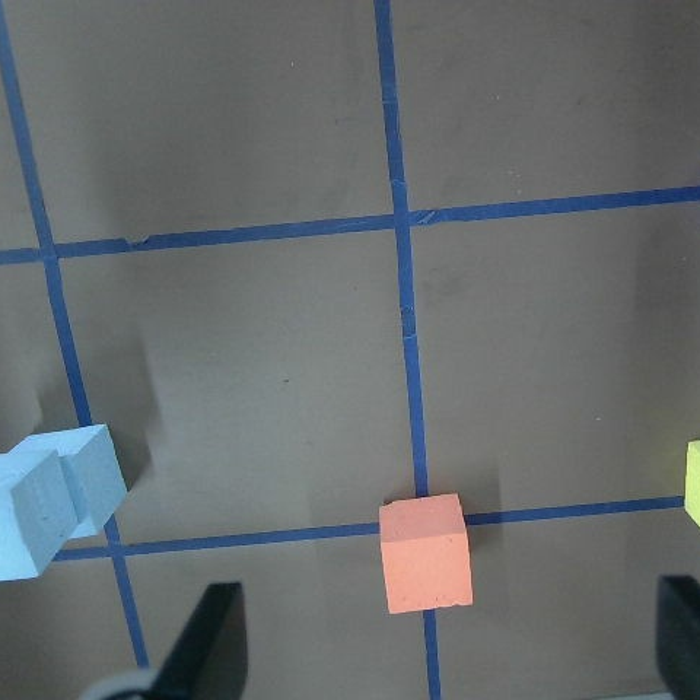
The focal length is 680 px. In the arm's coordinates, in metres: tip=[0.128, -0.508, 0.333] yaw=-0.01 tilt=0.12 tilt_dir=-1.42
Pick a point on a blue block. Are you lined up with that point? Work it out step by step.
Blue block: at (83, 448)
Where the gripper would land: (404, 322)
Gap right in the picture ~ -0.221 m
Gap up in the picture ~ -0.075 m
Picture right, in the arm's axes = (cos(yaw), sin(yaw)) = (cos(-0.01), sin(-0.01)) = (1.000, -0.010)
Picture up, in the arm's axes = (-sin(yaw), cos(yaw)) = (0.010, 1.000)
Move = gap right * picture right + gap up * picture up = -0.221 * (1.000, -0.010) + (-0.075) * (0.010, 1.000) = (-0.222, -0.073) m
New position = tip + move = (0.128, -0.508) + (-0.222, -0.073) = (-0.094, -0.581) m
Length of the move = sqrt((-0.222)**2 + (-0.073)**2) = 0.234 m
Lined up (within 0.02 m)? 0.234 >= 0.02, so no
